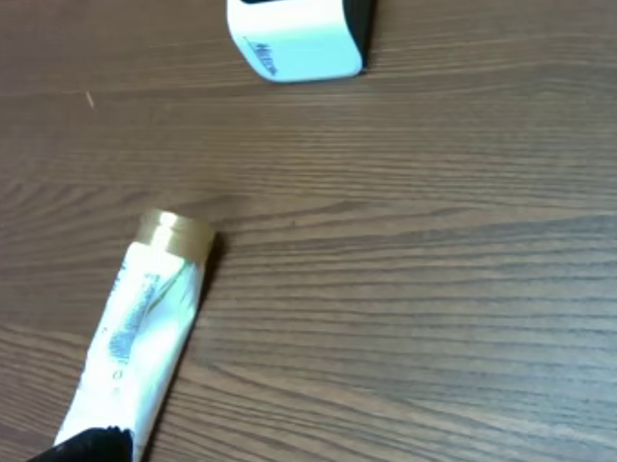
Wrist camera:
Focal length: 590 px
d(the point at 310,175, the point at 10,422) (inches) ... 12
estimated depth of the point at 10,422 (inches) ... 19
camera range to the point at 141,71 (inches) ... 22
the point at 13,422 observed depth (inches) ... 19
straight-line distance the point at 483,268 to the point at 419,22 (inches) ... 8
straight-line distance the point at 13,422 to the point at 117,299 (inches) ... 6
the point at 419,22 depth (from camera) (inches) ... 17
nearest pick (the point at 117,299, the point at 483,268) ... point at 483,268
